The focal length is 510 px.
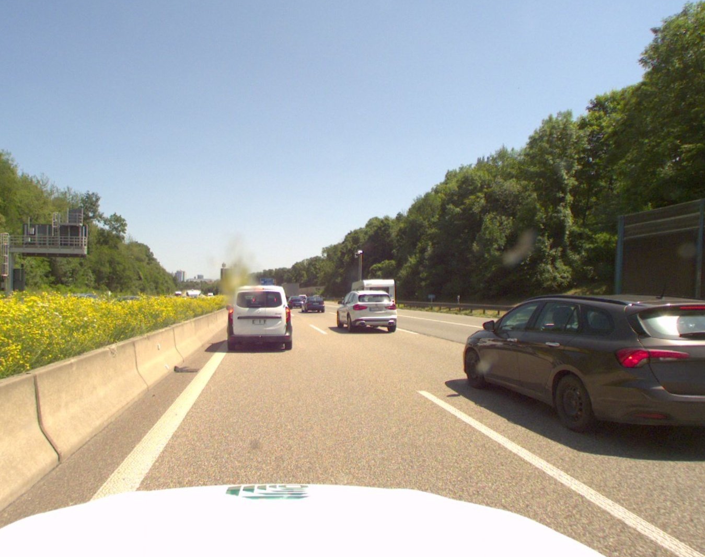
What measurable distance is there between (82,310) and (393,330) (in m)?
15.0

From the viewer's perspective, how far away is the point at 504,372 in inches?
301

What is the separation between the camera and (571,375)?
608 centimetres

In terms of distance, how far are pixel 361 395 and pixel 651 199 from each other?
24731 mm

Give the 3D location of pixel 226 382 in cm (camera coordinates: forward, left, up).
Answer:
(848, 223, -178)

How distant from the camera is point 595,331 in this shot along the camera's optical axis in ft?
19.6

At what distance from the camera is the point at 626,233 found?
24889mm

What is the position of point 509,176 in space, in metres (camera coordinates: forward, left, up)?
(62.04, -16.97, 11.30)

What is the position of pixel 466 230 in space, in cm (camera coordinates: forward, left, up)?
(5709, -1137, 497)

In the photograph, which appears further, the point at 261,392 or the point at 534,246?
the point at 534,246

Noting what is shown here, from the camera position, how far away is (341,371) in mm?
9975

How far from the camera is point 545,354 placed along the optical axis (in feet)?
21.5

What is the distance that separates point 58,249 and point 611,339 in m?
53.6

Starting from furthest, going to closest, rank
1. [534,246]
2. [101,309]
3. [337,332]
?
[534,246] → [337,332] → [101,309]

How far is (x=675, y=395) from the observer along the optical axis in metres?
4.93

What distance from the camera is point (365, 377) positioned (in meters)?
9.31

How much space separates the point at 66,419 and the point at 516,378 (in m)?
5.71

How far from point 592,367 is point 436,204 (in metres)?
77.3

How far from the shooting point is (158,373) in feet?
27.8

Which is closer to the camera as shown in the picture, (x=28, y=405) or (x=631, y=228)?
(x=28, y=405)

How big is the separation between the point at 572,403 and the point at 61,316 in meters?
5.81

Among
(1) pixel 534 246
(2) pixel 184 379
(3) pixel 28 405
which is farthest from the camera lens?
(1) pixel 534 246

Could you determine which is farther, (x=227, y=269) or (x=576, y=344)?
(x=227, y=269)
